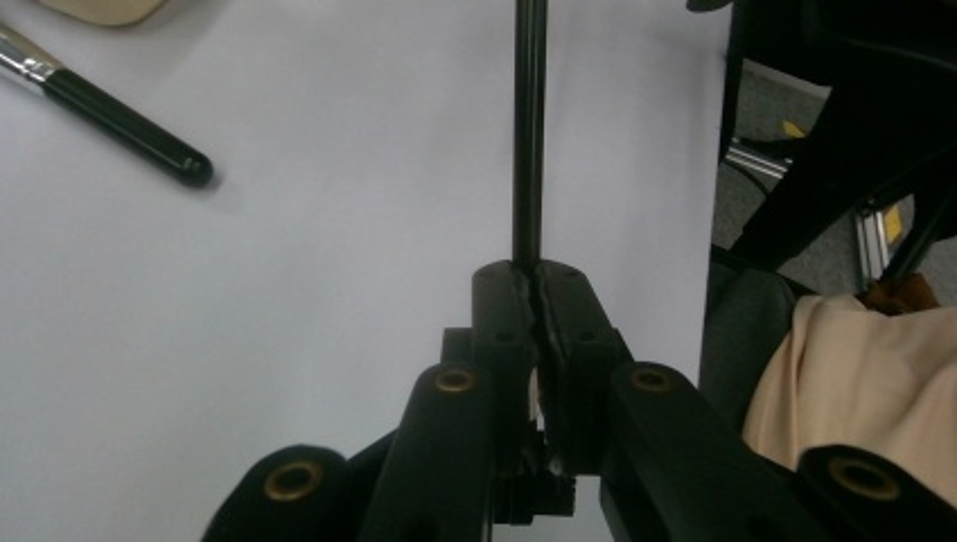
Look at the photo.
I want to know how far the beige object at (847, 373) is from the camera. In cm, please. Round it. 28
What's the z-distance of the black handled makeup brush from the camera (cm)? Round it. 21
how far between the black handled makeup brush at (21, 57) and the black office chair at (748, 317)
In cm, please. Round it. 42
